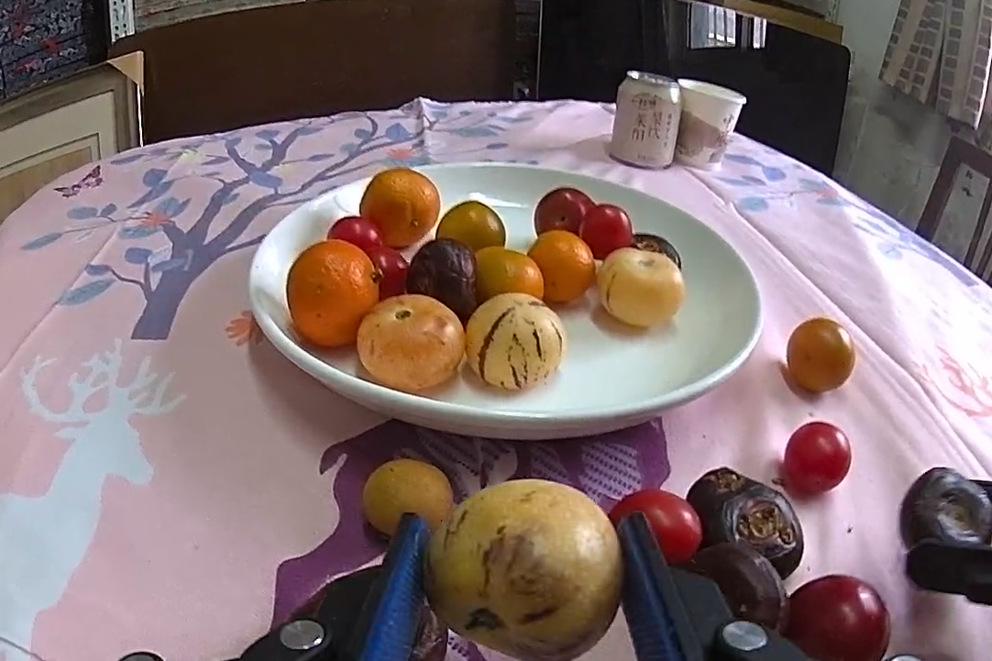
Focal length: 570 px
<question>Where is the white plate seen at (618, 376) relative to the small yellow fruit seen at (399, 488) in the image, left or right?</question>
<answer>right</answer>
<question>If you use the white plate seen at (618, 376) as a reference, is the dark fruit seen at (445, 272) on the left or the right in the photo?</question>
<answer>left</answer>
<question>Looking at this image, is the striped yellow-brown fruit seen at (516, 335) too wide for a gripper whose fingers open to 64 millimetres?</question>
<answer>nope</answer>
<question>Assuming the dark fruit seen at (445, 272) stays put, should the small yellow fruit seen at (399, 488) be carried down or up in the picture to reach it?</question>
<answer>up</answer>
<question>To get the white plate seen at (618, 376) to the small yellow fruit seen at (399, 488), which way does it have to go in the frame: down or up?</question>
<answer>down</answer>
